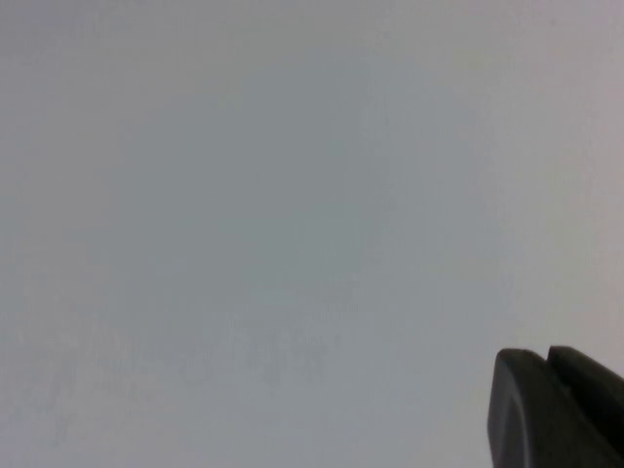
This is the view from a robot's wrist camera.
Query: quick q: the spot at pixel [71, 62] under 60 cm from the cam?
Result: Yes
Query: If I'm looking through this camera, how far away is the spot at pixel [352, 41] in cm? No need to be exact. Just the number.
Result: 44
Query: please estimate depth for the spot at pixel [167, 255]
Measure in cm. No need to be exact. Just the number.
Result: 44
